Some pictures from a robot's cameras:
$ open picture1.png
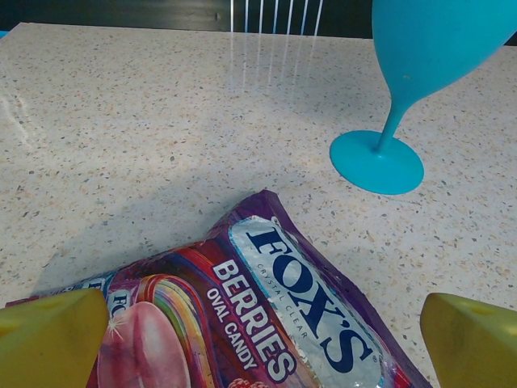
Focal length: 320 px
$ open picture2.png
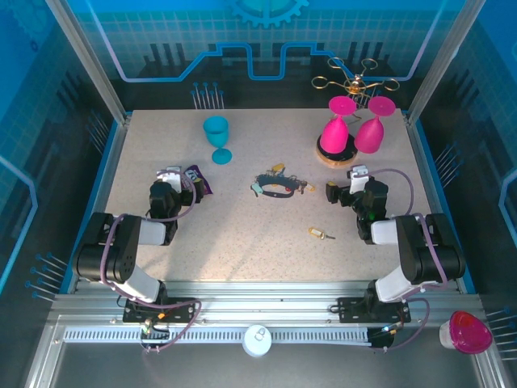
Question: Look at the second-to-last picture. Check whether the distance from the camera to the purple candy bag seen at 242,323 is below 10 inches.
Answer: yes

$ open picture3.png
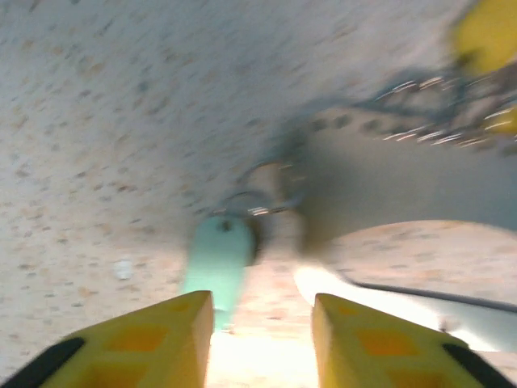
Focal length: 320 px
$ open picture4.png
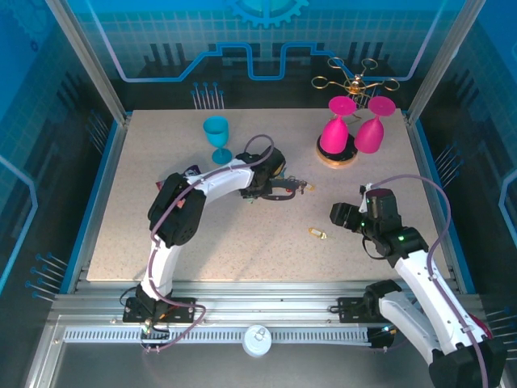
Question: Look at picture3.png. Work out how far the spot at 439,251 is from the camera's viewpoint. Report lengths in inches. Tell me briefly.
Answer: Looks like 4.7 inches.

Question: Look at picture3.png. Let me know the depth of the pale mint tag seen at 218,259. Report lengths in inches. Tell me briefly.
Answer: Around 4.8 inches.

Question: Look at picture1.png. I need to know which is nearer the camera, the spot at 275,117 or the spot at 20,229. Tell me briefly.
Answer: It's the spot at 20,229.

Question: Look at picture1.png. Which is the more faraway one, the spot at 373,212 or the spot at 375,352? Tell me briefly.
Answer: The spot at 373,212 lies farther out.

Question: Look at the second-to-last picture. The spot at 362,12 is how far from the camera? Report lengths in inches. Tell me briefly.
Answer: Looks like 4.4 inches.

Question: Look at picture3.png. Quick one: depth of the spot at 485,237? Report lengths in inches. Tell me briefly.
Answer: 4.7 inches from the camera.

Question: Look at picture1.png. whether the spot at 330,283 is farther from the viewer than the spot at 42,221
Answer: no

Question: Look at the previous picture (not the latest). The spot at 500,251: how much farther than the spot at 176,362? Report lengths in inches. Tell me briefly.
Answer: Something like 2.4 inches.

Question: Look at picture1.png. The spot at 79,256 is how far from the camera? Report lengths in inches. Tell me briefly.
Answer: It's about 7.2 inches away.

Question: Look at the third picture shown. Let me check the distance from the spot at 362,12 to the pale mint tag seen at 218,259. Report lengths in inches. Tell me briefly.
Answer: The distance is about 4.1 inches.

